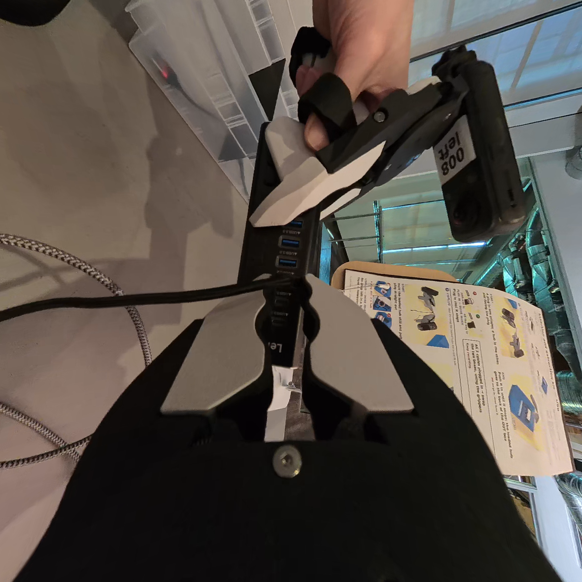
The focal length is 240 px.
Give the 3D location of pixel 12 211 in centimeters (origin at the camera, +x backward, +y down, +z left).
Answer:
(-15.4, -5.0, 17.6)

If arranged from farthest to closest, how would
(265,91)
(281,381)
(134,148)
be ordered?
1. (281,381)
2. (265,91)
3. (134,148)

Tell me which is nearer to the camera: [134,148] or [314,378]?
[314,378]

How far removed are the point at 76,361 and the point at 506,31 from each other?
351.0 centimetres

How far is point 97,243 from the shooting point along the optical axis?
0.650 feet

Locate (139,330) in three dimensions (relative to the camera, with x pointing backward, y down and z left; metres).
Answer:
(-0.152, 0.024, 0.094)

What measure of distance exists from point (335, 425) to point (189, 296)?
71 millimetres

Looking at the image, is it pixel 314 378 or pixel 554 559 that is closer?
pixel 314 378

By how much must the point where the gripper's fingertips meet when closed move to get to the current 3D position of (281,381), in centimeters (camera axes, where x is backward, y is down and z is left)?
(-36.5, 19.6, 1.9)

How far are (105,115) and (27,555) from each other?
0.32 m

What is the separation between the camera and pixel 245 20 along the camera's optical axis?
1.102 ft

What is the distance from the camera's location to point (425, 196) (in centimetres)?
391.0

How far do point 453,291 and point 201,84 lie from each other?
0.47m

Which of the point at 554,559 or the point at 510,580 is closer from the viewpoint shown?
the point at 510,580

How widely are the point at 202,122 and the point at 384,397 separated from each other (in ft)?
1.10

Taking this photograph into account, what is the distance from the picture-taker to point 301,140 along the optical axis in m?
0.15

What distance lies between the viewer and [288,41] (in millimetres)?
357

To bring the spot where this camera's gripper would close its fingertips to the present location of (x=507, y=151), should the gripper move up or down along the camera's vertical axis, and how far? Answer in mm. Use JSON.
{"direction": "up", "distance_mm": 80}

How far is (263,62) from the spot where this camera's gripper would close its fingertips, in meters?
0.42

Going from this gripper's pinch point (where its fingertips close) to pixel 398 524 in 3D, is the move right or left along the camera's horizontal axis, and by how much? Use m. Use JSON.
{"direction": "right", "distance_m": 0.020}

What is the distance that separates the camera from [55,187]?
0.17 m

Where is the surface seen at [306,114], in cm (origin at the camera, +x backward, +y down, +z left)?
(-15.0, -10.8, -1.0)

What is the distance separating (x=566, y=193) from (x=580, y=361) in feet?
5.30

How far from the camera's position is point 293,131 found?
153 millimetres

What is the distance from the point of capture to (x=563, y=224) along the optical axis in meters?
2.33

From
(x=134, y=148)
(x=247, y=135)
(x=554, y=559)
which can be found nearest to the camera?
(x=134, y=148)

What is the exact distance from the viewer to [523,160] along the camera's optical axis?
9.029 feet
